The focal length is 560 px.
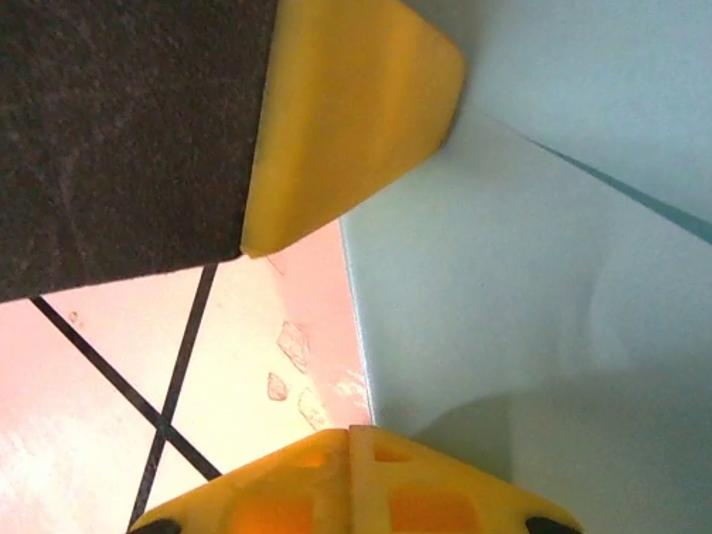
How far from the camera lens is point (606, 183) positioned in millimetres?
74

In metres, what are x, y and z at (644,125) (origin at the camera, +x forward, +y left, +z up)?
(0.072, -0.037, 0.018)

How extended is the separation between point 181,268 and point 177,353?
6.9 centimetres

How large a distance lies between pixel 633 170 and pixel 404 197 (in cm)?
3.4

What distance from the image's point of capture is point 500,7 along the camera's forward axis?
82 millimetres

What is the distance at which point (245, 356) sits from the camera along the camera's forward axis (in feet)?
0.369

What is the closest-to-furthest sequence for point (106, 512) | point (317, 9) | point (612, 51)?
point (317, 9) < point (612, 51) < point (106, 512)

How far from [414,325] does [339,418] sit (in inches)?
0.91

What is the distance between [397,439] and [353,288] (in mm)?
26

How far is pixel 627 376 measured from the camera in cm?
7.4

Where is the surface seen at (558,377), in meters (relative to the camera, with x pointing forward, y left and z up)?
(0.078, -0.028, -0.015)

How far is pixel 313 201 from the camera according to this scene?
66mm

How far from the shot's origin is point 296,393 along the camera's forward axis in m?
0.105

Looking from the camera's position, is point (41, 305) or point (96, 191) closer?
point (96, 191)

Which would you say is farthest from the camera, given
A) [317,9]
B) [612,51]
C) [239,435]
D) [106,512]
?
[106,512]

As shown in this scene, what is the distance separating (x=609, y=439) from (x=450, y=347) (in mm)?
25

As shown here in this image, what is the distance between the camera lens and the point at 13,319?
0.169m

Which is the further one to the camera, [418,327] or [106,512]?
[106,512]

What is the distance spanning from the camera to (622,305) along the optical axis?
74 mm

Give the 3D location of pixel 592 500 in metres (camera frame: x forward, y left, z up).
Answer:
(0.076, -0.032, -0.031)

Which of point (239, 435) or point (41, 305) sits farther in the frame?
point (41, 305)

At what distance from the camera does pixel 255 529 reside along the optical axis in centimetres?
7.3

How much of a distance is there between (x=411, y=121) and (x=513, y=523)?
0.167 feet
